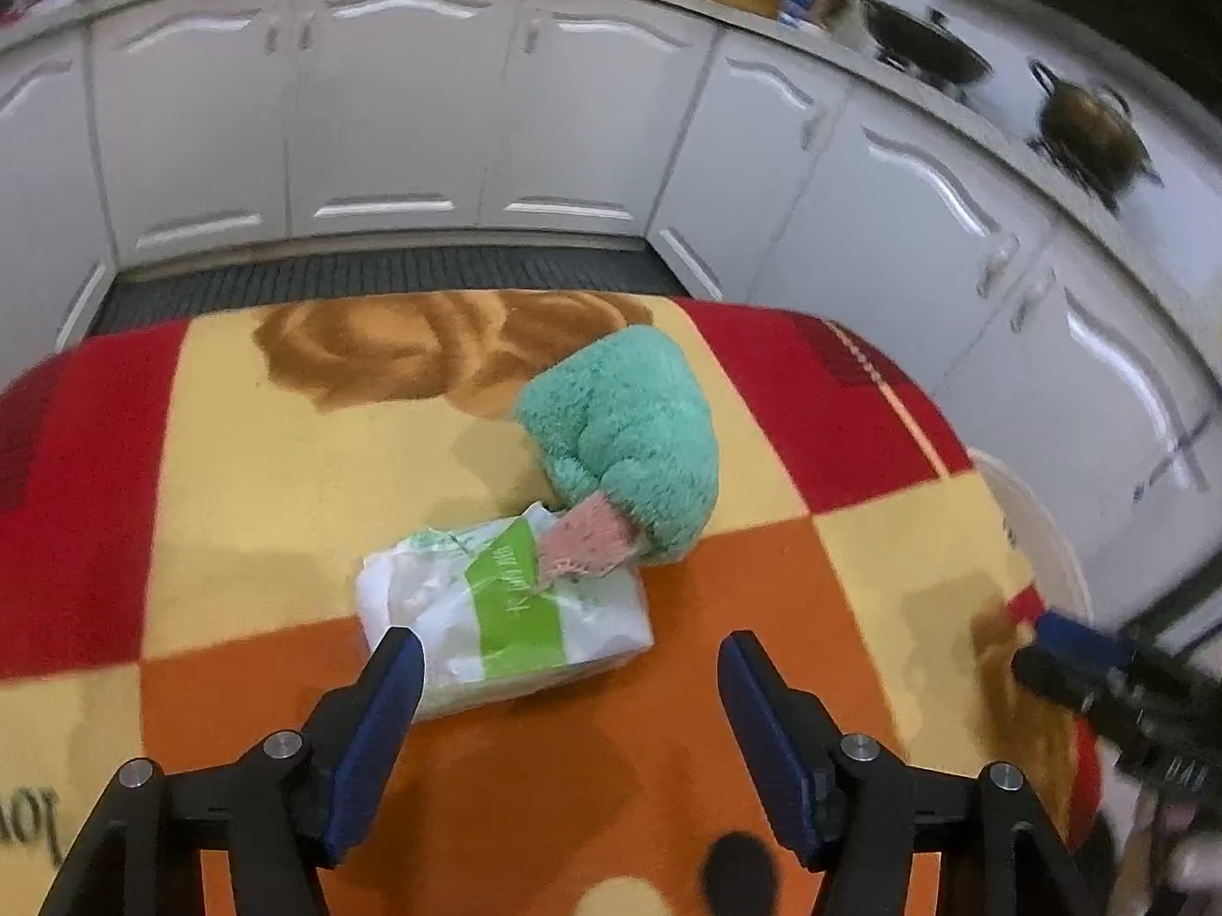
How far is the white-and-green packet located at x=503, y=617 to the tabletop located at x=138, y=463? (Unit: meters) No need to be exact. Close to 0.16m.
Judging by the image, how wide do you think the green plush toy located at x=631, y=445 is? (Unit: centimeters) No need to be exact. 5cm
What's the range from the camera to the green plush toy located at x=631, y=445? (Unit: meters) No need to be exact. The depth is 0.14m.
